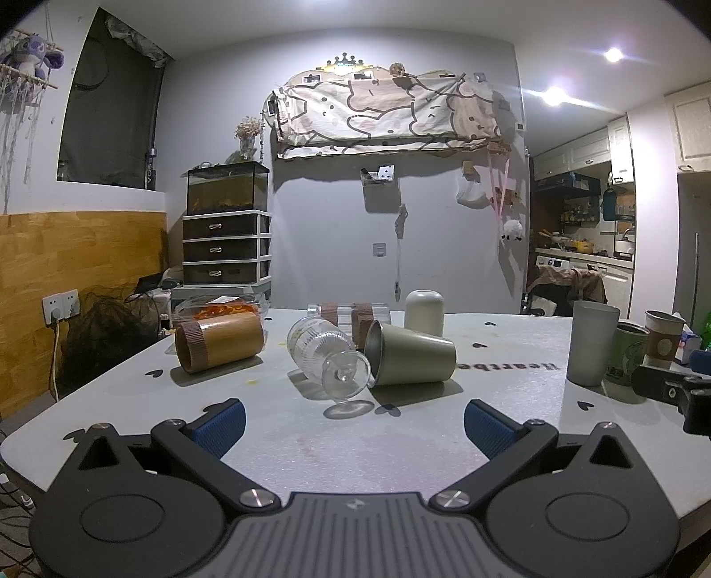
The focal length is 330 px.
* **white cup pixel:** [424, 311]
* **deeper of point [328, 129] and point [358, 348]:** point [328, 129]
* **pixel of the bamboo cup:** [217, 340]
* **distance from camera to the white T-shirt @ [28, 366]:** not in frame
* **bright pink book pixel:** not in this picture
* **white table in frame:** Y
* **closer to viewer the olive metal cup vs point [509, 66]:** the olive metal cup
